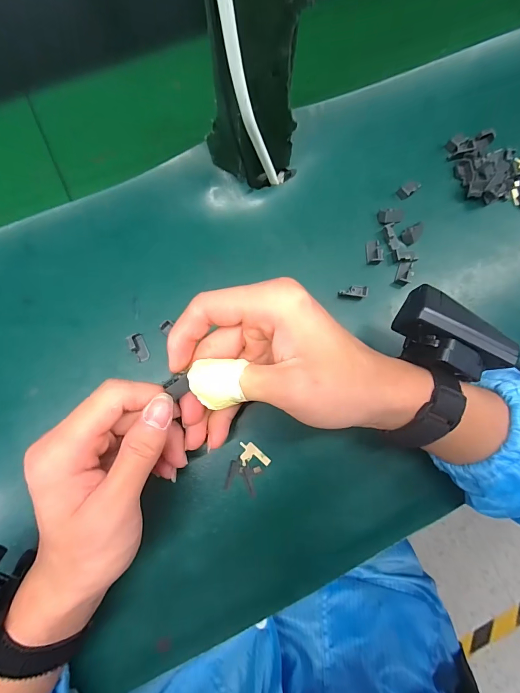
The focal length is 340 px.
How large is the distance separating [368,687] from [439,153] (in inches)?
20.23

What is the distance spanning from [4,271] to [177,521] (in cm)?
23.7

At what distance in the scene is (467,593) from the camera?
3.074 ft

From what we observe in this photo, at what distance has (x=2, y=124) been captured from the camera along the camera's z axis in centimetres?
30.8

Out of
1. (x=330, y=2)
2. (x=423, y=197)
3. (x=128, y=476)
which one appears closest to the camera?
(x=128, y=476)

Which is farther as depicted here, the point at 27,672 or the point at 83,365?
the point at 83,365

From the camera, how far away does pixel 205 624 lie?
25.1 centimetres

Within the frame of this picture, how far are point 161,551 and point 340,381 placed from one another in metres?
0.19

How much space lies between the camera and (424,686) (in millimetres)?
332

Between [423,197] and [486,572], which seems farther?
[486,572]

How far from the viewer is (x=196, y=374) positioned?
0.638ft

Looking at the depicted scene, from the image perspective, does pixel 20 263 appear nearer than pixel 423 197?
Yes

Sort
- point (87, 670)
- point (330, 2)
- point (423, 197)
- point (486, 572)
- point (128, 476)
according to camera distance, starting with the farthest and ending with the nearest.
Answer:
point (486, 572), point (330, 2), point (423, 197), point (87, 670), point (128, 476)

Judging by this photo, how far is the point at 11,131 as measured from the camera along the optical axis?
307 mm

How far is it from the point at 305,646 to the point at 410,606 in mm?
129

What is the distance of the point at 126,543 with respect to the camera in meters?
0.18

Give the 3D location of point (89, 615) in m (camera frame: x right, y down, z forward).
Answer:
(-0.102, 0.162, 0.207)

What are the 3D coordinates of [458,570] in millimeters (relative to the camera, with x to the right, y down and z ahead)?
(542, 610, 940)

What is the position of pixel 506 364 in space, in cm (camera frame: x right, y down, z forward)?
(15.2, 1.1, 21.2)

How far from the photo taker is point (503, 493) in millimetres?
222

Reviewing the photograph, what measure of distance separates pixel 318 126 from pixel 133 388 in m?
0.28

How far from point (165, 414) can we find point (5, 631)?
5.52 inches

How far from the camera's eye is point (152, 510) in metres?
0.26
